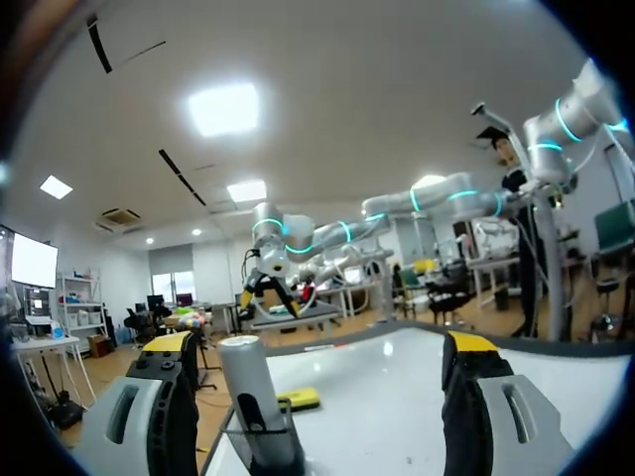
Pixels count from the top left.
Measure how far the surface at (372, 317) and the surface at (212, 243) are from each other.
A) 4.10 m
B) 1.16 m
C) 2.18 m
A) 4.10 m
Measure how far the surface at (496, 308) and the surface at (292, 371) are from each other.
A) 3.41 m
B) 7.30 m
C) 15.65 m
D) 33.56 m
A) 3.41 m
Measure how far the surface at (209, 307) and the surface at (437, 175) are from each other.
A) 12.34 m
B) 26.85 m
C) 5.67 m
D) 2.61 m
C) 5.67 m
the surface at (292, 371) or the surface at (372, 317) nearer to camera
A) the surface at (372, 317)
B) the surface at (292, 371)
B) the surface at (292, 371)
